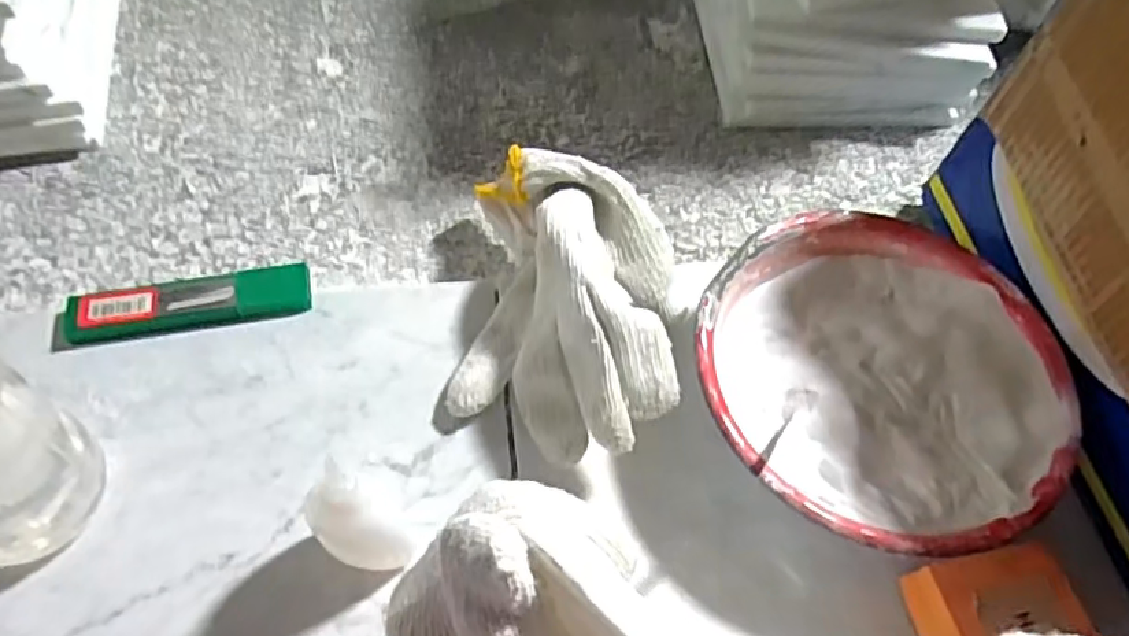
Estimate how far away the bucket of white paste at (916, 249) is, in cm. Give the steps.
Endpoints: (699, 383), (1073, 383)
Actual span: about 17.8 cm
Span in the image = 1073 - 699 = 374 px
Focal length: about 800 px
Distance from the camera = focal length * actual span / span in the image = 800 * 17.8 / 374 = 38.1 cm
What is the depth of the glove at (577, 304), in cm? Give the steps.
Endpoints: (557, 151), (557, 466)
Actual span: about 15.2 cm
Span in the image = 466 - 151 = 315 px
Distance from the camera = focal length * actual span / span in the image = 800 * 15.2 / 315 = 38.6 cm
